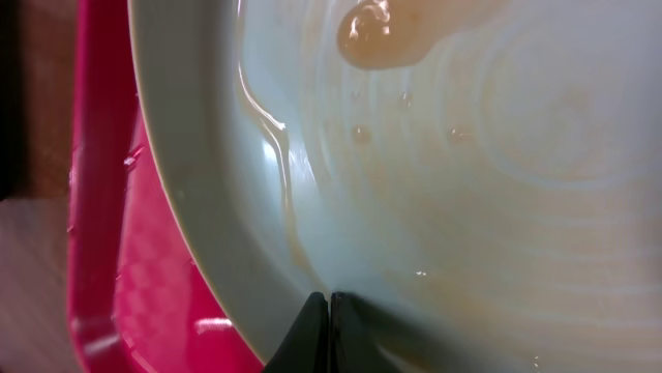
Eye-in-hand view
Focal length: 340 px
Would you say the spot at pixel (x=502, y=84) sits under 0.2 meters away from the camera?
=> Yes
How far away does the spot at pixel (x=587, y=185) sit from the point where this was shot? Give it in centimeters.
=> 6.3 centimeters
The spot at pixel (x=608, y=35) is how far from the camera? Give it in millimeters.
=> 56 millimeters
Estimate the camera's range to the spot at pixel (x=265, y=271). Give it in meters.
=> 0.104 meters
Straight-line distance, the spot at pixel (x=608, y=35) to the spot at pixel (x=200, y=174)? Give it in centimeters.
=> 10.2 centimeters
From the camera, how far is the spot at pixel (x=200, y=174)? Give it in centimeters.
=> 10.5 centimeters
